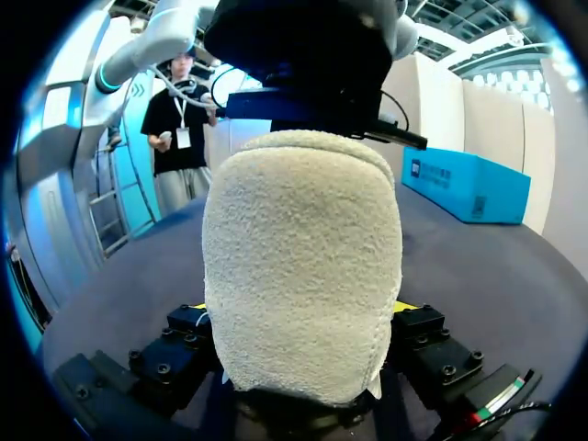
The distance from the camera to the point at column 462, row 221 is 31 cm.
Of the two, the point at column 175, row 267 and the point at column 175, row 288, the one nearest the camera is the point at column 175, row 288.
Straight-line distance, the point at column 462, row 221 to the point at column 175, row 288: 49 cm.
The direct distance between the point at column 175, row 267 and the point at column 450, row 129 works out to 217 cm.
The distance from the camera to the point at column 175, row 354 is 5 cm.
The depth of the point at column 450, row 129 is 132 cm.
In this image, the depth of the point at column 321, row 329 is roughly 5 cm.
